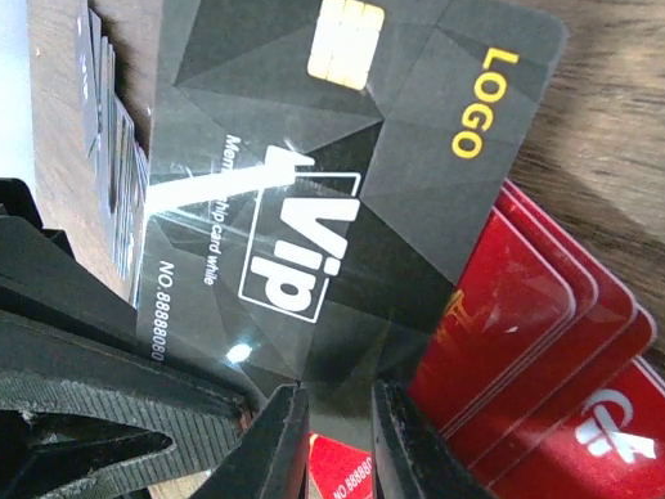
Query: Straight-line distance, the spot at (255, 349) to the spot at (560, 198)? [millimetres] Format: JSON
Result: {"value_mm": 61}
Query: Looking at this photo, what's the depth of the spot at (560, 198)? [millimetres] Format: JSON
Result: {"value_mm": 76}
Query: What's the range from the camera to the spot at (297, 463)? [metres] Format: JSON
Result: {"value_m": 0.076}
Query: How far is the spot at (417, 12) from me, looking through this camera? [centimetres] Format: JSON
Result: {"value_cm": 6.4}
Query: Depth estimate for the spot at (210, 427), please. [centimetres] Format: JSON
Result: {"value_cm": 10.1}
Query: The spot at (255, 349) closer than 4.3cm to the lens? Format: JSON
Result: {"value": false}
